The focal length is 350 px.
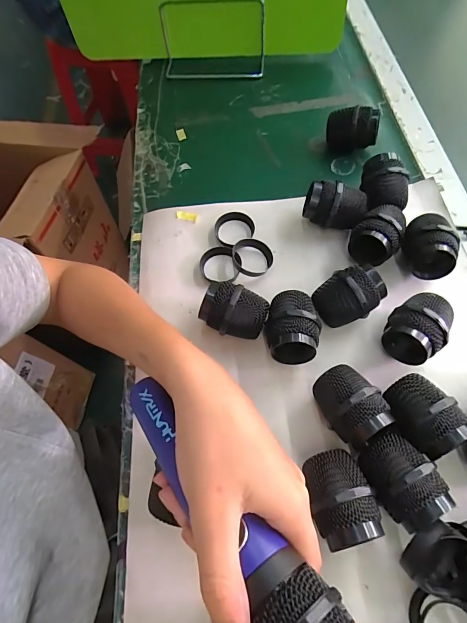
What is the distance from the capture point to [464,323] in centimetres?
32.9

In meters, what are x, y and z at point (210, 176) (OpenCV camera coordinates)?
(-0.030, -0.181, 0.473)

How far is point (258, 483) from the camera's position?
0.18 metres

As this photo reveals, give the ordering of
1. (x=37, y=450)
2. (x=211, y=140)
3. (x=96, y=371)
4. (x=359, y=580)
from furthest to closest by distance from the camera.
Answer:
1. (x=96, y=371)
2. (x=211, y=140)
3. (x=37, y=450)
4. (x=359, y=580)

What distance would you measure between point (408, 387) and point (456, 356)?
0.239ft

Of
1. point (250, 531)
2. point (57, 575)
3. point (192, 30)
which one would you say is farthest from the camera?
point (192, 30)

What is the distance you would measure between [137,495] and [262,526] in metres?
0.15

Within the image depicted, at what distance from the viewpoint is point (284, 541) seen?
0.18 metres

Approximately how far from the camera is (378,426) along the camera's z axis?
25.8 centimetres

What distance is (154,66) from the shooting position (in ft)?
1.90

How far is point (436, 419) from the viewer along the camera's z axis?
25.4cm

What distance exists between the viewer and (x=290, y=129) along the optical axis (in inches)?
18.94

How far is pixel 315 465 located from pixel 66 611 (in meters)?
0.28

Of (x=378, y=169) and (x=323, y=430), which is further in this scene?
(x=378, y=169)

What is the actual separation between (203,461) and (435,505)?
16.4 centimetres

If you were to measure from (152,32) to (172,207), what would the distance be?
0.49 metres

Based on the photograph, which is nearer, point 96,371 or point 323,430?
point 323,430

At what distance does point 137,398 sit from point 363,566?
20.4 centimetres

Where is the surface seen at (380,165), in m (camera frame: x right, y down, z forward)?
(0.155, -0.153, 0.371)

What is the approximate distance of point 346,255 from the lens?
380 millimetres

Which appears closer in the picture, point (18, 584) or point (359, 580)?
point (359, 580)

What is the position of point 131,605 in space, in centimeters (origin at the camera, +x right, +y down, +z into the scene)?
(-7.4, 21.3, 25.6)

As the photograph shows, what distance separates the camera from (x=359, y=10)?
0.60m
